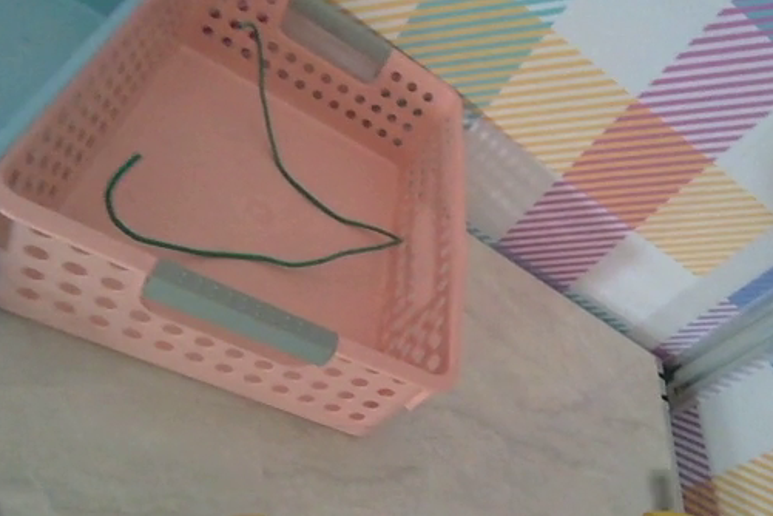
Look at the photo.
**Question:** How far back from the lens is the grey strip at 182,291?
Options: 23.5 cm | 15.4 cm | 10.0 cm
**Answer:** 23.5 cm

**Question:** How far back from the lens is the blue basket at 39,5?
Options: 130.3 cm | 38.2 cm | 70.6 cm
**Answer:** 38.2 cm

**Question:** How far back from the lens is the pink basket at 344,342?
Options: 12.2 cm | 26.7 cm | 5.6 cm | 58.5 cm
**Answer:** 26.7 cm

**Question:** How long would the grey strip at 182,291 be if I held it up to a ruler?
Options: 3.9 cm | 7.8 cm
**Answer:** 7.8 cm

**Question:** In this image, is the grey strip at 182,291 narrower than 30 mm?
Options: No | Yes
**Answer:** Yes

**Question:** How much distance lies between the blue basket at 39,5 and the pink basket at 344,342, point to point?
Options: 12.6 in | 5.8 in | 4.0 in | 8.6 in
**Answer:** 12.6 in

